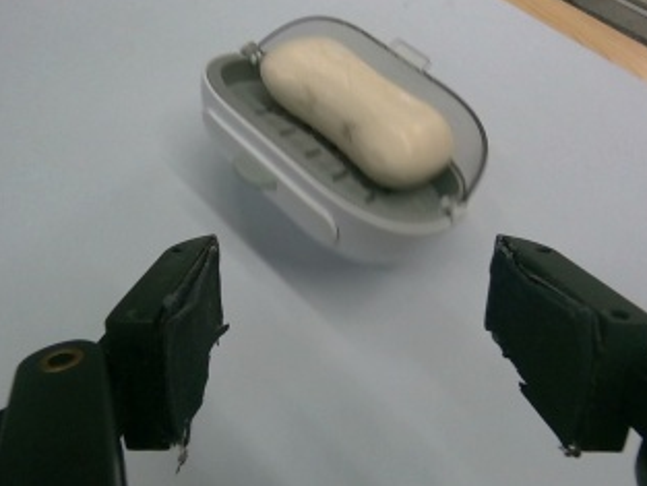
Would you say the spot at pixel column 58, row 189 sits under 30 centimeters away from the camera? Yes.
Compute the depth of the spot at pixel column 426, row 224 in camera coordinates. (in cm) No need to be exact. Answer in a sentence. The camera is separated from the spot at pixel column 426, row 224 by 17 centimeters.
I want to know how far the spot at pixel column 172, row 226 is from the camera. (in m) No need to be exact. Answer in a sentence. In camera coordinates, the spot at pixel column 172, row 226 has a depth of 0.22 meters.
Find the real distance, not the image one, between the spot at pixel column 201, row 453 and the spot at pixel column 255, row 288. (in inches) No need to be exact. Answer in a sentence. The direct distance between the spot at pixel column 201, row 453 and the spot at pixel column 255, row 288 works out to 3 inches.
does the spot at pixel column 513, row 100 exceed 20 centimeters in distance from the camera Yes.
